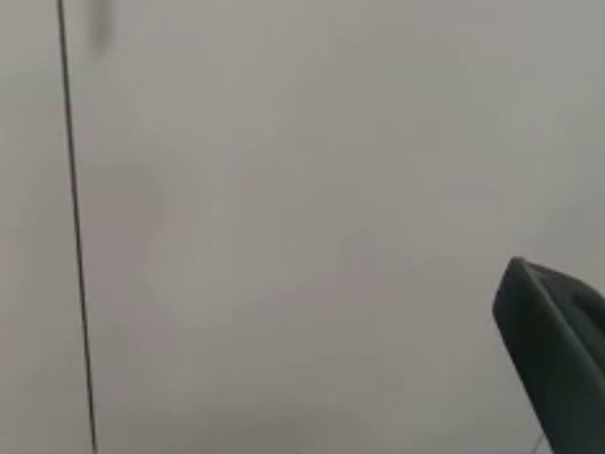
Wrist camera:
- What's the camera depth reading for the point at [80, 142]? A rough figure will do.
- 518 mm
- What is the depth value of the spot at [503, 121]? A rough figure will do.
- 574 mm
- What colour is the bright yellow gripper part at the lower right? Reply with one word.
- Black
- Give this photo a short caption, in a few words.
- Plain grey surface with a thin dark line
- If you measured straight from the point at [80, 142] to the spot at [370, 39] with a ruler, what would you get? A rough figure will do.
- 182 mm
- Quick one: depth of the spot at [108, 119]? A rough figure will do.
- 514 mm
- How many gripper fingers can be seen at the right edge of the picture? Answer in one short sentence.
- There is one gripper finger at the right edge.
